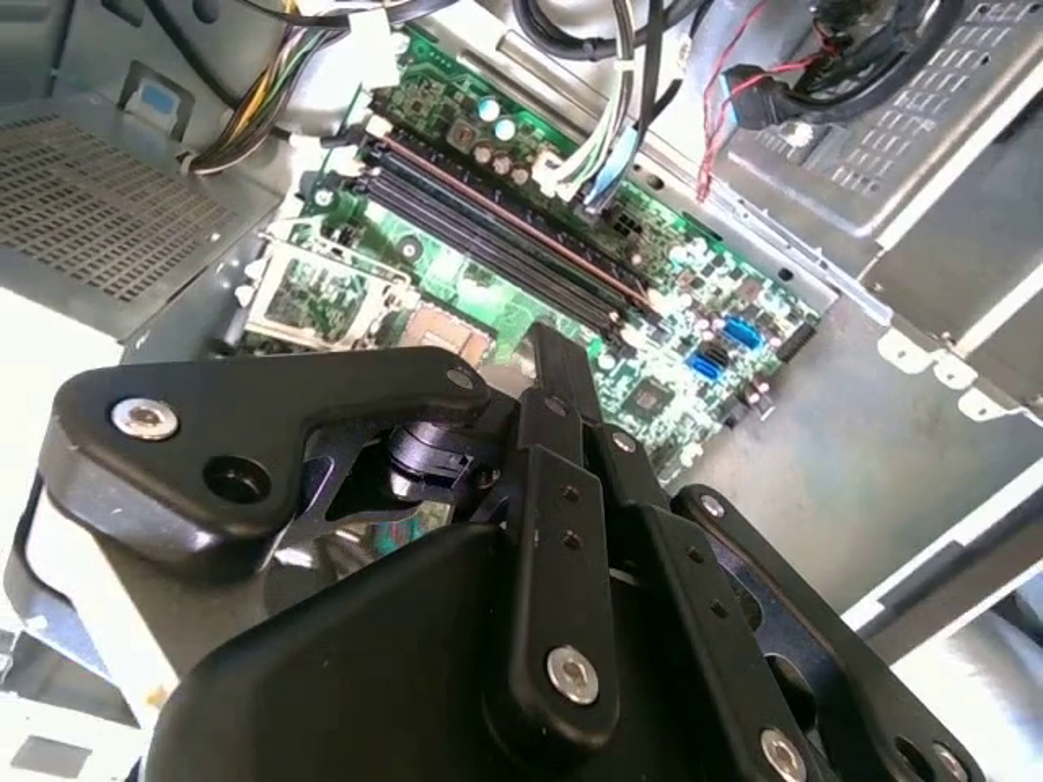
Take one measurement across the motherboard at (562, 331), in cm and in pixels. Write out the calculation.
True size ≈ 24.6 cm
Edges: (313, 178), (720, 429)
Apparent size = √((720 − 313)² + (429 − 178)²) = 478 px
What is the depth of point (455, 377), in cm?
11.8
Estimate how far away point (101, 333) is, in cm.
16.5
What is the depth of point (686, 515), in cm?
11.5
